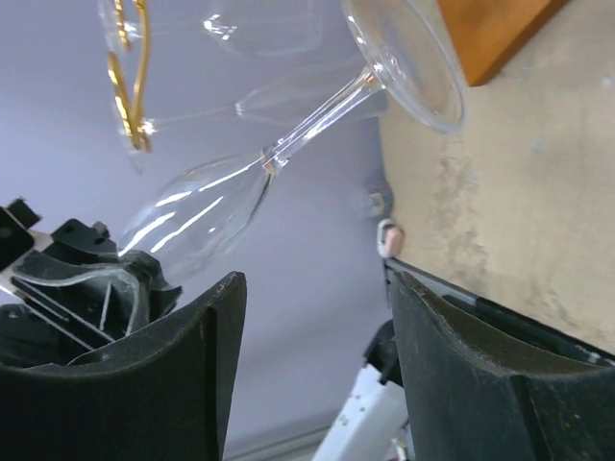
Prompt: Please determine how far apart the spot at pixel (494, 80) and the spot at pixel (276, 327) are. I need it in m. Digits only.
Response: 0.520

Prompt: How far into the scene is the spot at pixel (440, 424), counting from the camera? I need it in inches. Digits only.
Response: 3.5

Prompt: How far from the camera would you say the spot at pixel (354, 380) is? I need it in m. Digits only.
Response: 0.794

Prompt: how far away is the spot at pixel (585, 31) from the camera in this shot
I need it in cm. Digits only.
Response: 31.3

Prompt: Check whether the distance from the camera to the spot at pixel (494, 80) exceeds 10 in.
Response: Yes.

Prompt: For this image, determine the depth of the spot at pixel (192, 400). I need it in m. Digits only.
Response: 0.088

